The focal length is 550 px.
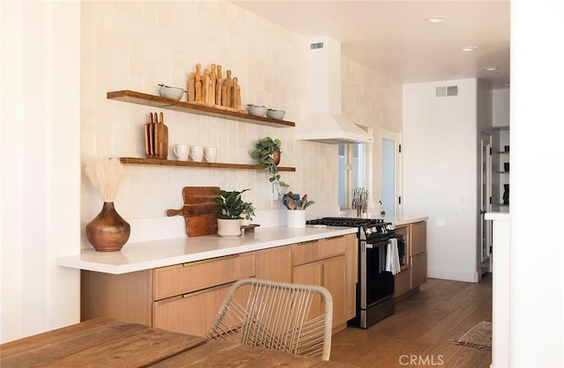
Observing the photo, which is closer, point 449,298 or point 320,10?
point 320,10

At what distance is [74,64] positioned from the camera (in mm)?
2943

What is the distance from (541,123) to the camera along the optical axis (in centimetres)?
184

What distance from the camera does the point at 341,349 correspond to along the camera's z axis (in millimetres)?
4273

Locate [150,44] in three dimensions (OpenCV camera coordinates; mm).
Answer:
(-869, -921, 3650)

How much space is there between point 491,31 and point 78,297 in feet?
13.9

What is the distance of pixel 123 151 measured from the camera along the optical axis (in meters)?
3.45

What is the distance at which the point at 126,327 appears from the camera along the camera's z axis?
6.03 ft

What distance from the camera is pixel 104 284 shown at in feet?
9.85

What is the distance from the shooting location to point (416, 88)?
25.2 feet

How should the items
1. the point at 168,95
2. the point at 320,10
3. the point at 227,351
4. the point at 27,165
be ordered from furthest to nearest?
the point at 320,10, the point at 168,95, the point at 27,165, the point at 227,351

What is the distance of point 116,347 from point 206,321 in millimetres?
1520

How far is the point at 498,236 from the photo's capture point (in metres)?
3.66

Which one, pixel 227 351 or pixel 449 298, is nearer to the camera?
pixel 227 351

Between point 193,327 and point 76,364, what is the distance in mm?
1581

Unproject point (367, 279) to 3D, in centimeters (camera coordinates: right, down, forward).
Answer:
(75, 85, 490)

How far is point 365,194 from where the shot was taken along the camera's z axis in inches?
244

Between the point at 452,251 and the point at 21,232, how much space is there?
19.3ft

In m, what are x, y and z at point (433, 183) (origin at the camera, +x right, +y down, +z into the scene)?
(2.06, -0.01, 7.55)

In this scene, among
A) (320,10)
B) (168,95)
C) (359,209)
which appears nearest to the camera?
(168,95)

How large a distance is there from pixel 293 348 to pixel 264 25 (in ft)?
11.2

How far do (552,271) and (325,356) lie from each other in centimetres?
81
